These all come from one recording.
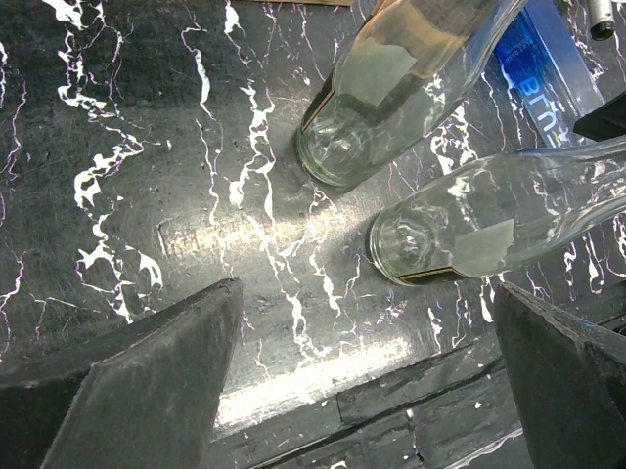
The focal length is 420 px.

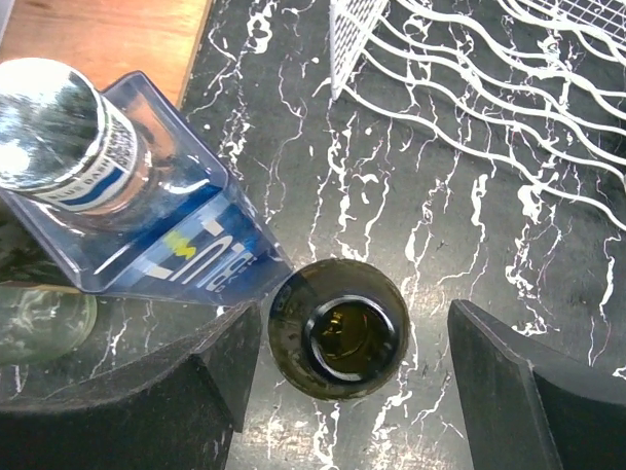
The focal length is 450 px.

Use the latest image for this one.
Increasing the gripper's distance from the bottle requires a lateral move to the right.
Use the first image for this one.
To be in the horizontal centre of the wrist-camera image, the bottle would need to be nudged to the left.
